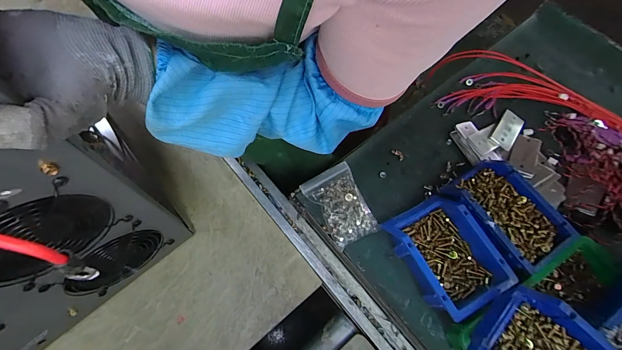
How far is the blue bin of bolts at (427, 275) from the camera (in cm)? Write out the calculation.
Opposite edges: (415, 206), (483, 306)
Physical span: about 17.7 cm
Apparent span = sqrt((483 - 415)^2 + (306 - 206)^2) = 121 px
Focal length: about 310 px
Depth = focal length * physical span / apparent span = 310 * 17.7 / 121 = 45.3 cm
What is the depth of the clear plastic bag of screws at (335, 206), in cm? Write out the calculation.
Opposite edges: (321, 173), (358, 239)
Physical span: about 12.1 cm
Apparent span = sqrt((358 - 321)^2 + (239 - 173)^2) = 76 px
Depth = focal length * physical span / apparent span = 310 * 12.1 / 76 = 49.4 cm
